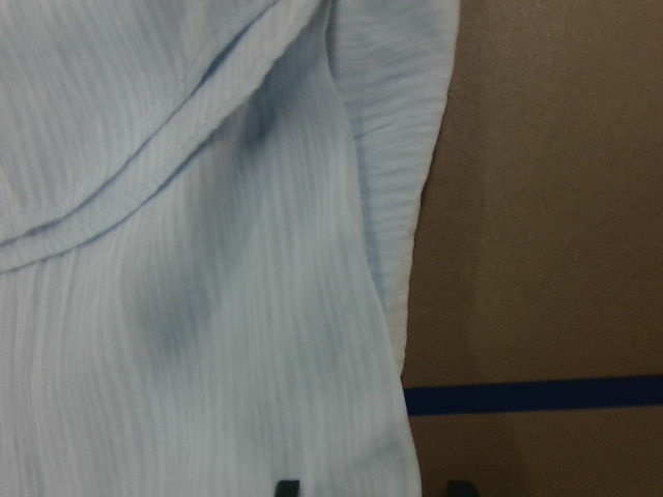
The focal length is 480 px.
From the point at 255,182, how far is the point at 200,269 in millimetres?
39

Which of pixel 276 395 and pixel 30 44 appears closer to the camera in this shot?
pixel 276 395

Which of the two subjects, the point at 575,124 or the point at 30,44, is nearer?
the point at 575,124

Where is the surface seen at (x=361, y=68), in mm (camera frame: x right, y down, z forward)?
(10, -61, 164)

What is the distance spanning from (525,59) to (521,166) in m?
0.036

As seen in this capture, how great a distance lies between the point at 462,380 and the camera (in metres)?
0.163

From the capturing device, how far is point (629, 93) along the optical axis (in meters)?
0.154

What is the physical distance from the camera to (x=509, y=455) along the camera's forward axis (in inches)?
6.28

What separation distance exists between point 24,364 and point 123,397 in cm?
4.7

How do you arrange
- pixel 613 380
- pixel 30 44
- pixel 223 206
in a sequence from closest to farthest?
pixel 613 380 < pixel 223 206 < pixel 30 44

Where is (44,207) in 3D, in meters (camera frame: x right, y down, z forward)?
(-0.119, -0.016, 0.197)

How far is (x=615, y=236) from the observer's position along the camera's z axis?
15.4 centimetres

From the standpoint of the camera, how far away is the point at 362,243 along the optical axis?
0.161 meters

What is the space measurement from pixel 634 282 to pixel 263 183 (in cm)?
12.8

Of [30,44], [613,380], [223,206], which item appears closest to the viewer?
[613,380]

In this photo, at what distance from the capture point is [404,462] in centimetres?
15.2

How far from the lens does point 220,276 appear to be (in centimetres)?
17.9

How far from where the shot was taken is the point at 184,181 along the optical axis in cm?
18.3

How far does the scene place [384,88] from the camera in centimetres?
16.2

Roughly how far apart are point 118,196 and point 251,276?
64 millimetres

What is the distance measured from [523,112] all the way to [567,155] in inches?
0.80

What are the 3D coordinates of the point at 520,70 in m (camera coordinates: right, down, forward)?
(0.063, -0.059, 0.161)
